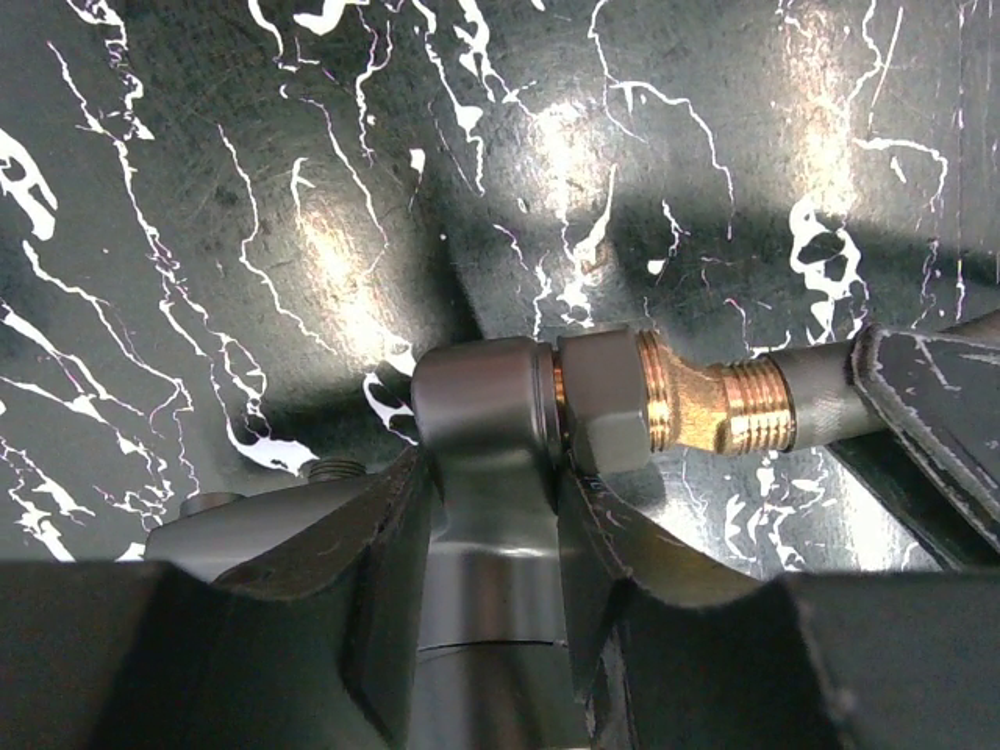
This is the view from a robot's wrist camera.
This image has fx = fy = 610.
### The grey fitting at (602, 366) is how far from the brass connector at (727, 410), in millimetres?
Approx. 27 mm.

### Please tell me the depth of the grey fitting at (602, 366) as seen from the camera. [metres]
Approx. 0.118 m.

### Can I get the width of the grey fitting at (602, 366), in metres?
Approx. 0.015 m.

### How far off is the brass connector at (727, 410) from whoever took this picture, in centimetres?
Approx. 12.1 cm.

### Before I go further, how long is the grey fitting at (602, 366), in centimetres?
Approx. 2.8 cm.

